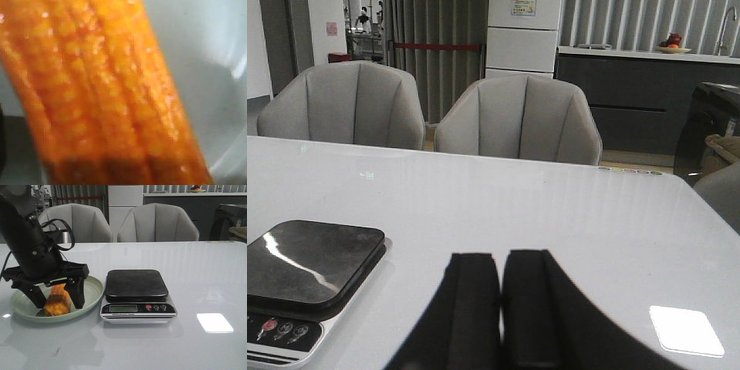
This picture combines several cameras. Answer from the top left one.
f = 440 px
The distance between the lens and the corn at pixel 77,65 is 103 mm.
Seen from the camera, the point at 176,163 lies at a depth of 106 mm.
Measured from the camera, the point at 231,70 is 146 mm away.
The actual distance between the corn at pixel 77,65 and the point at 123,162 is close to 25 mm.
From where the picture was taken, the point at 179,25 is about 141 mm away.
